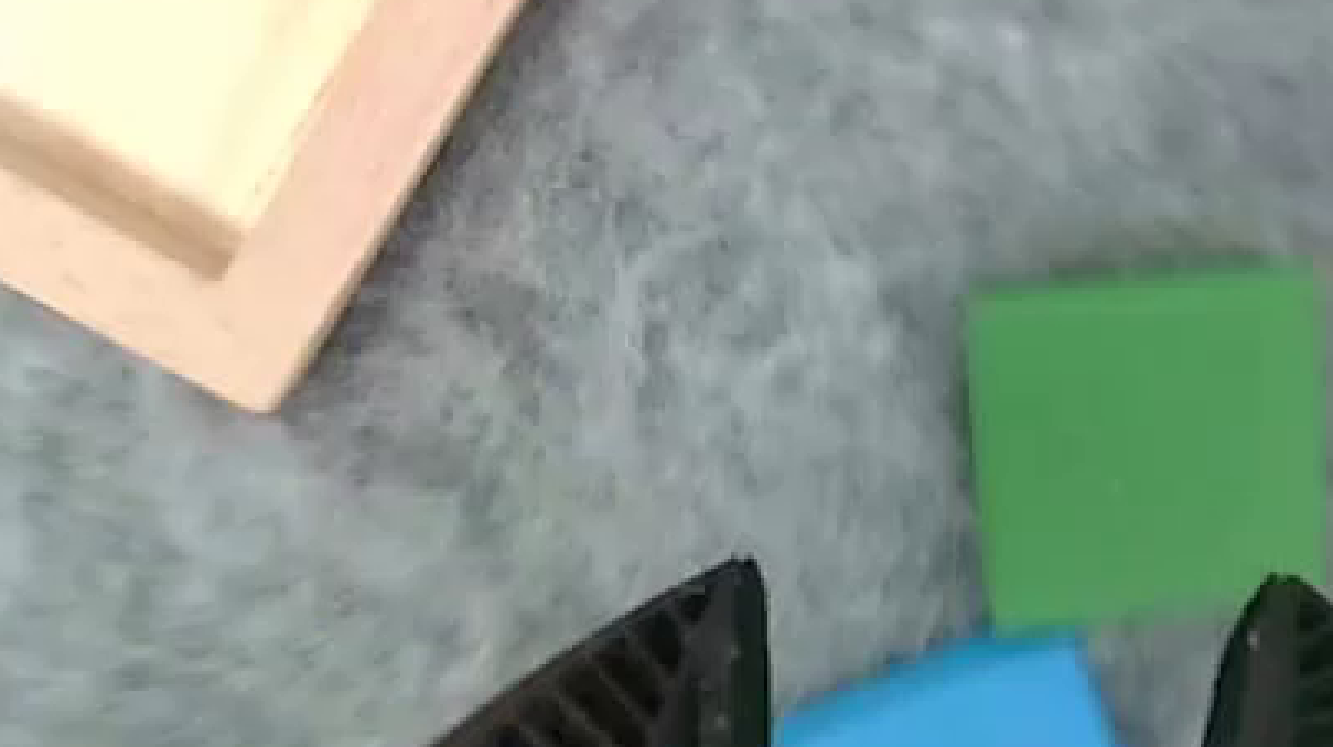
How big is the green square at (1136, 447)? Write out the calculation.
Physical size ≈ 3.7 cm
Endpoints: (973, 461), (1319, 432)
Size in pixels = sqrt((1319 - 973)^2 + (461 - 432)^2) = 347 px
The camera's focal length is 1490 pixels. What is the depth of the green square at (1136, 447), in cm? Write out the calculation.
Depth = focal length * physical size / size in pixels = 1490 * 3.7 / 347 = 15.9 cm
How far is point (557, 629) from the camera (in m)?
0.16
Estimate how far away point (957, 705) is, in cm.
16.0
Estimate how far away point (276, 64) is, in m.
0.14
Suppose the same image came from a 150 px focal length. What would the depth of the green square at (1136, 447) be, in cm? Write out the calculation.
Depth = focal length * physical size / size in pixels = 150 * 3.7 / 347 = 1.6 cm
